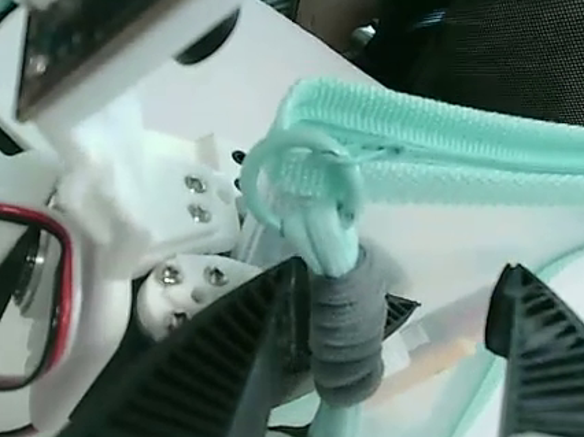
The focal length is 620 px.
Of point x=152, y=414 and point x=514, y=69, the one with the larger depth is point x=514, y=69.
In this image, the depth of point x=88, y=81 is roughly 0.09 meters.
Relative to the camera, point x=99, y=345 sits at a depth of 0.12 meters.
